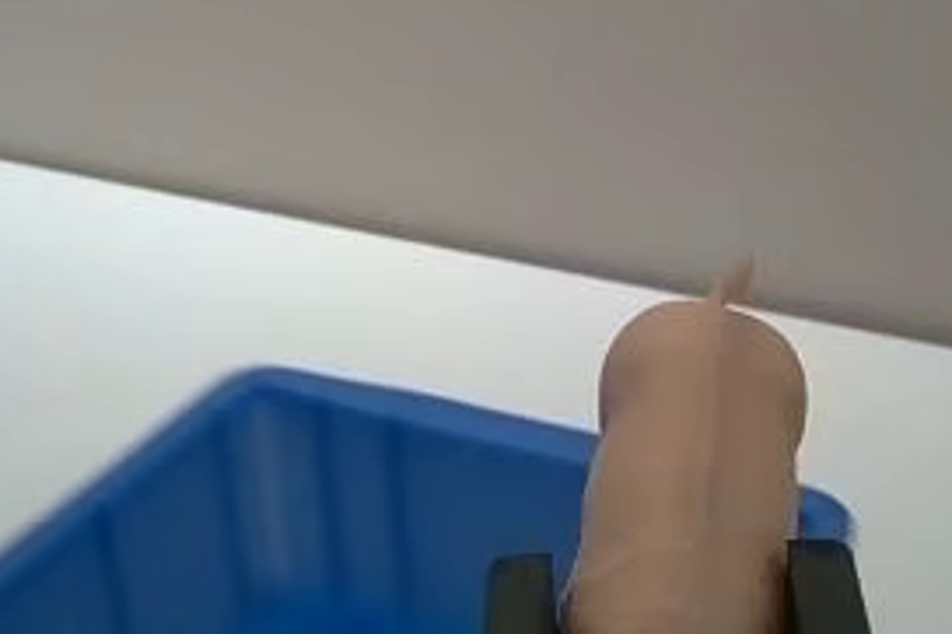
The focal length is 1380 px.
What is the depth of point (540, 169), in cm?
60.4
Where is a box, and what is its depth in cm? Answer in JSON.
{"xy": [8, 625], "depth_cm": 30.9}
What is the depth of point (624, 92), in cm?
57.2
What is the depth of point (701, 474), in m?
0.163
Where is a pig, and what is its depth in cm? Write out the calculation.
Location: (687, 523)
Edges: (570, 579), (777, 589)
Size in the image = √((777 - 570)² + (589 - 579)²) = 207 px
Real size ≈ 2.4 cm
Distance = focal length · real size / size in the image = 1380 · 2.4 / 207 = 16.0 cm
